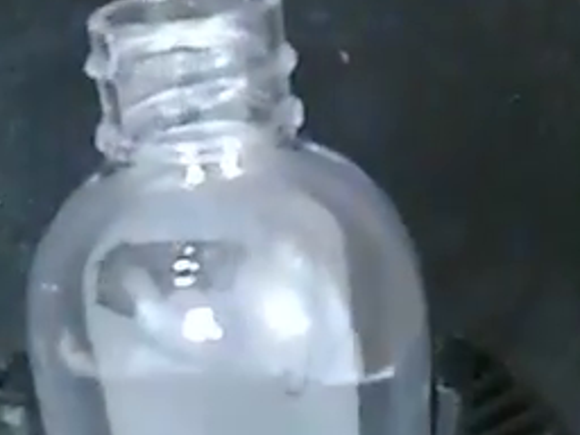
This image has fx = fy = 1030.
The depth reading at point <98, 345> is 10 cm.
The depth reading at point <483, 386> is 12 cm.
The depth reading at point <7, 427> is 11 cm.
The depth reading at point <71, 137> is 12 cm.
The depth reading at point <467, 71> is 13 cm.
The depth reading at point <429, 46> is 12 cm.
